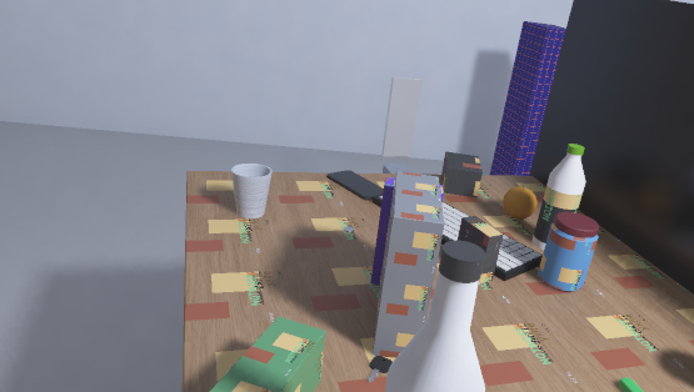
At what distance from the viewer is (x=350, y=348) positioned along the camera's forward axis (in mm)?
742

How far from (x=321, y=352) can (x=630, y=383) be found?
0.408 m

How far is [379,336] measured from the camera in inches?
28.35

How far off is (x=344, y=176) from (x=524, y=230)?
420mm

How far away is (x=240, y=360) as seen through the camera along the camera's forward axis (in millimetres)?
595

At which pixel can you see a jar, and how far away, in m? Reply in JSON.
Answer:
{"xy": [568, 251], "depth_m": 0.893}

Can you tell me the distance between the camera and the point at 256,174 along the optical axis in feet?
3.582

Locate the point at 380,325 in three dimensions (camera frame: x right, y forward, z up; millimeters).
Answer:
(44, 713, -166)

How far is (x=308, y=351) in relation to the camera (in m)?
0.616

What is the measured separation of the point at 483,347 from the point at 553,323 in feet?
0.475

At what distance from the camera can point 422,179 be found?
0.777 metres

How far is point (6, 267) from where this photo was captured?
2239 mm

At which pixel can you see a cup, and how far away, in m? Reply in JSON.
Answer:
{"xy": [250, 189], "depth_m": 1.036}

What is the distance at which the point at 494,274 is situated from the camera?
37.47 inches

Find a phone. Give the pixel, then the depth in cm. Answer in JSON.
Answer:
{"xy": [357, 184], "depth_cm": 125.8}

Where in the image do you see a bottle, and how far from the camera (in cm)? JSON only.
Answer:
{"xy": [560, 192], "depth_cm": 101.4}

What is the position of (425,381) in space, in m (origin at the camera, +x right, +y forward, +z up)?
(0.056, 0.394, -0.133)
